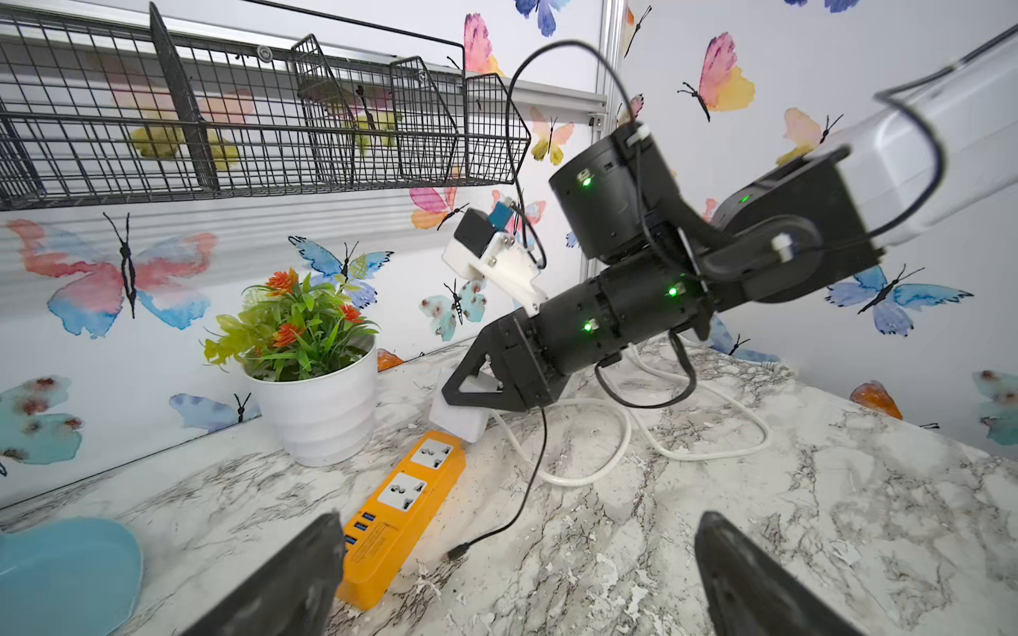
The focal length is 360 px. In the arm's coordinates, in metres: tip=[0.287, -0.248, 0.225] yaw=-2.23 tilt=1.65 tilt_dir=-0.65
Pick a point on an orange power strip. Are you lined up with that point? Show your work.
Orange power strip: pixel (390, 522)
Going straight down, the gripper lands: below the picture
Offset right in the picture ≈ -0.097 m
Offset up in the picture ≈ 0.150 m
Picture right, in the arm's axes = (cos(yaw), sin(yaw)) = (cos(-2.23), sin(-2.23)) = (-0.612, -0.790)
Picture up, in the arm's axes = (-sin(yaw), cos(yaw)) = (0.790, -0.612)
Move = offset right * picture right + offset up * picture up = -0.097 * (-0.612, -0.790) + 0.150 * (0.790, -0.612) = (0.178, -0.015) m
Goal = tip + move = (0.287, -0.248) + (0.178, -0.015) = (0.465, -0.263) m
Length of the move = sqrt(0.178^2 + (-0.015)^2) = 0.179 m
Lined up (within 0.02 m)? 0.179 >= 0.02, so no
